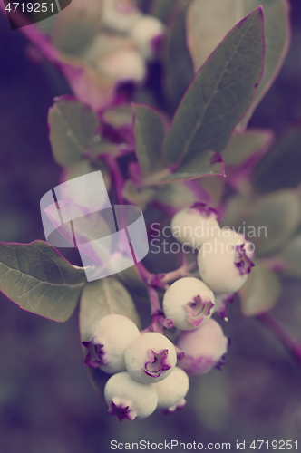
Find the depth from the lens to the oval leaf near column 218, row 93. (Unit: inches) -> 5.1
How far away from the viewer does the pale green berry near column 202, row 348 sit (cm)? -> 12.0
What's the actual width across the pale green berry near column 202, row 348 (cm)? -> 1.2
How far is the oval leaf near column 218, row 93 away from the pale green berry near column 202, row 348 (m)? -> 0.057
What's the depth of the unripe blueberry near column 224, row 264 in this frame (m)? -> 0.116
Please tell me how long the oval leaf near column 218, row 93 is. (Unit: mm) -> 41
